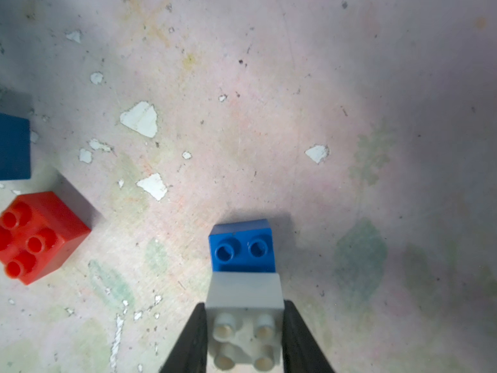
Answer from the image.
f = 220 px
In my own camera frame, to point at the blue brick seen at 241,242 I have to go up.
Along the gripper's pointing direction, the blue brick seen at 241,242 lies ahead of the fingertips by 0.8 in.
